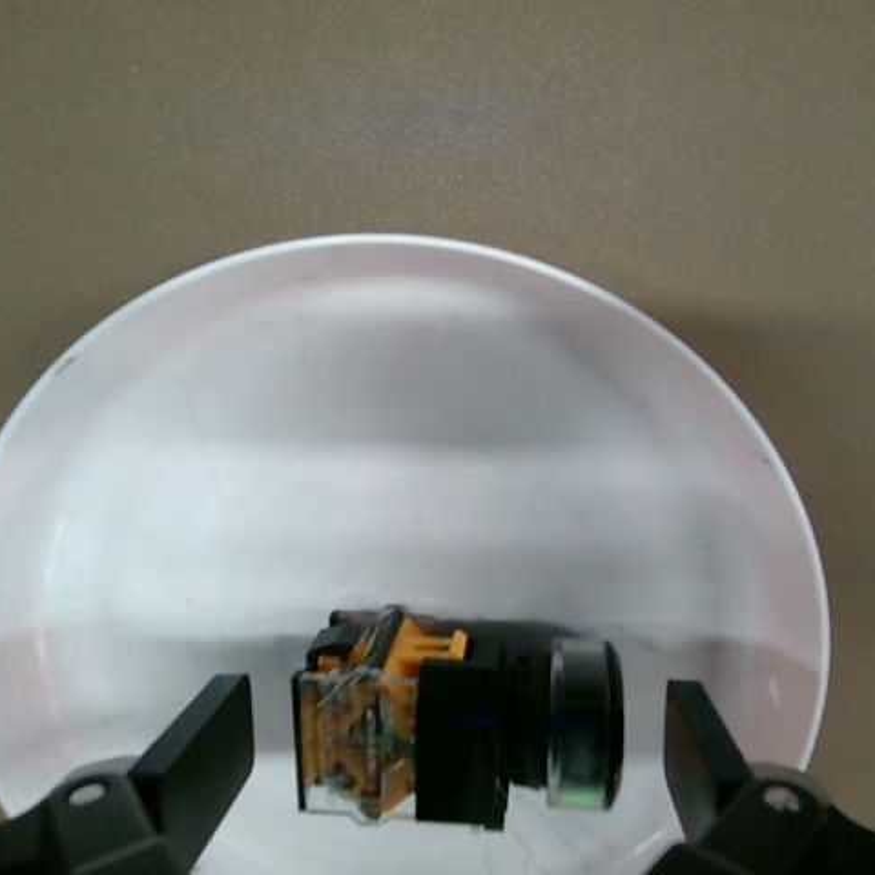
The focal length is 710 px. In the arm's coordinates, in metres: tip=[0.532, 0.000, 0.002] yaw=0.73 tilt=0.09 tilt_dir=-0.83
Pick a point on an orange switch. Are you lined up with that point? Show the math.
Orange switch: pixel (407, 720)
Where the gripper would land: (464, 697)
Gap right in the picture ≈ -0.010 m
Gap up in the picture ≈ 0.009 m, ignoring height (the point only appears below the landing spot because of the viewpoint)
Picture right, in the arm's axes = (cos(yaw), sin(yaw)) = (cos(0.73), sin(0.73)) = (0.745, 0.667)
Picture up, in the arm's axes = (-sin(yaw), cos(yaw)) = (-0.667, 0.745)
Move = gap right × picture right + gap up × picture up = -0.010 × (0.745, 0.667) + 0.009 × (-0.667, 0.745) = (-0.013, 0.000) m
New position = tip + move = (0.532, 0.000) + (-0.013, 0.000) = (0.519, 0.000) m
Distance to move = √((-0.013)² + 0.000²) = 0.013 m
Lined up (within 0.02 m)? 0.013 < 0.02, so yes
